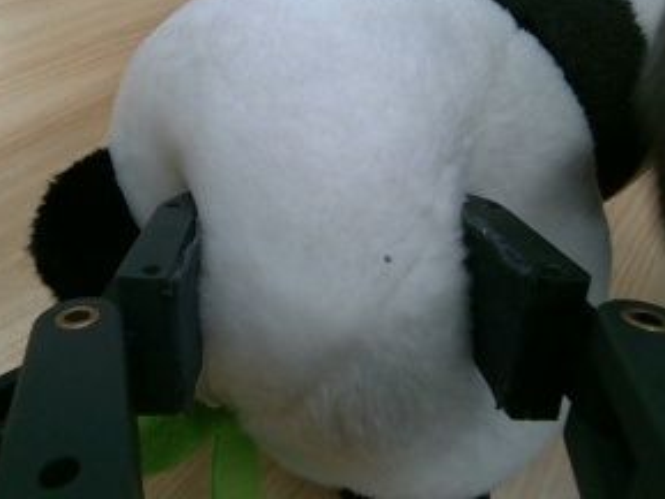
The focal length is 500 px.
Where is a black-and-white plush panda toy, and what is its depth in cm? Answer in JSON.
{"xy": [378, 81], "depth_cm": 8.5}
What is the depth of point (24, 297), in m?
0.15
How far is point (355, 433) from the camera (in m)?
0.09
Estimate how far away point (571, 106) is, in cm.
10.2
